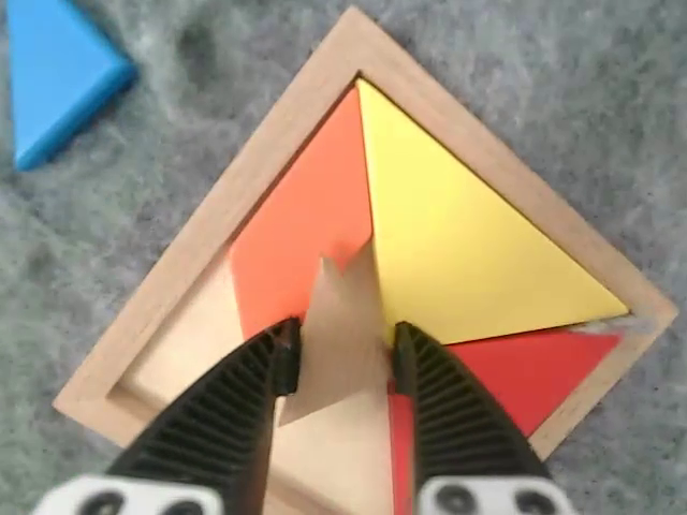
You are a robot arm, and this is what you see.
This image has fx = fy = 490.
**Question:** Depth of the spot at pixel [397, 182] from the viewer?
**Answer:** It's about 11.9 centimeters away.

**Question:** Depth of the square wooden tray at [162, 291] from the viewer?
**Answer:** It's about 12.1 centimeters away.

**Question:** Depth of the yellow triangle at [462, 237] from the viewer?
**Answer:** It's about 12.4 centimeters away.

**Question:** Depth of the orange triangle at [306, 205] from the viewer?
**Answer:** It's about 11.8 centimeters away.

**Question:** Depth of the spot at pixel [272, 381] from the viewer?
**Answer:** It's about 10.2 centimeters away.

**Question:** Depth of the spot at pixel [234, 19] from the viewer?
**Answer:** It's about 11.5 centimeters away.

